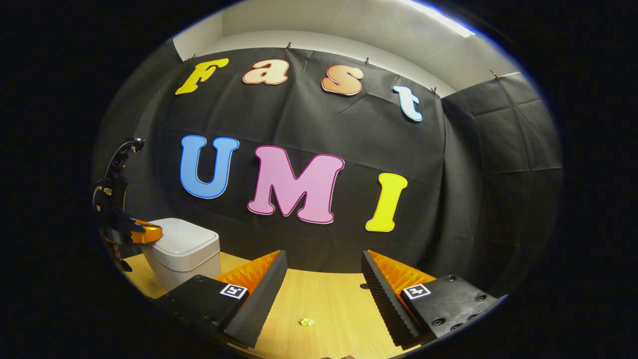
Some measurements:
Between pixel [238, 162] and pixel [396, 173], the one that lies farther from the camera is pixel [396, 173].
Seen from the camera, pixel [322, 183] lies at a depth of 67.8 centimeters.
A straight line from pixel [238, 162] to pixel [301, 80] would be 58.5 centimeters long.
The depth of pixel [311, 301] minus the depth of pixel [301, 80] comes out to -20.6 centimeters.
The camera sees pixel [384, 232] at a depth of 75.5 centimeters.
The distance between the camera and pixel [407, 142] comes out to 77.6 centimeters.
